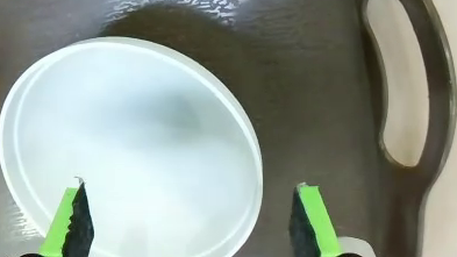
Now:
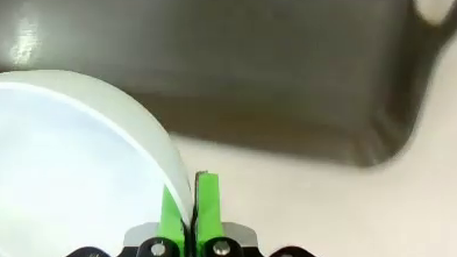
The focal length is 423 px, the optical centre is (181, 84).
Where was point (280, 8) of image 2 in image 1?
hidden
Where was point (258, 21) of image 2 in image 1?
hidden
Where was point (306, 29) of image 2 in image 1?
[274, 209]
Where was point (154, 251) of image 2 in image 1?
on the gripper
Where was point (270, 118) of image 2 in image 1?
out of view
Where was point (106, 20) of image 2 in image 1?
hidden
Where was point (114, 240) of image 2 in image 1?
out of view
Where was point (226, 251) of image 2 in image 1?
on the gripper
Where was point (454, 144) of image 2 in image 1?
out of view
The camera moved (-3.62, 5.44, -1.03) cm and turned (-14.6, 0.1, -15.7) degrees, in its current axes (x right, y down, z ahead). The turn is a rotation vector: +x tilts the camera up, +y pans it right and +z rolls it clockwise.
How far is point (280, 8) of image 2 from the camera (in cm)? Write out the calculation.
Same point in image 1: hidden, so can't triangulate
Depth by eye ≈ 24.0 cm
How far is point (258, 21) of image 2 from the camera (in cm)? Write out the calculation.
Same point in image 1: hidden, so can't triangulate
Depth by eye ≈ 24.9 cm
